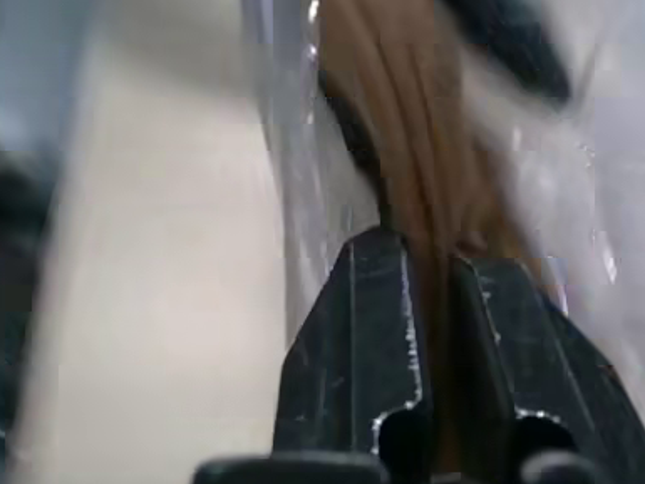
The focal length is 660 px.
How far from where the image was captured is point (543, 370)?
0.067 meters

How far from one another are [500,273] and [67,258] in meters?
0.201

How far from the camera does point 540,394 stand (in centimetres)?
6.4

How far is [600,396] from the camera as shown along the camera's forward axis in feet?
0.214

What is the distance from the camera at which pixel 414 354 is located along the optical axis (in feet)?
0.220

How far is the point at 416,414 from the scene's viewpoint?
6.3cm

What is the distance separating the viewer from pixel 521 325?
7.2cm

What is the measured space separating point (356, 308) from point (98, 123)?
23.7 cm

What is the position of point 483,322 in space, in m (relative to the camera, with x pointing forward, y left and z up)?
(0.073, -0.018, -0.009)

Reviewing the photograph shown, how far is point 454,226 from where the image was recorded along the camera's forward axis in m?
0.097

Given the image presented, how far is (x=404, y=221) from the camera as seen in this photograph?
97 millimetres

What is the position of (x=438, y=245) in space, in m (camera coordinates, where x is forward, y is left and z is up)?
(0.095, -0.017, 0.000)
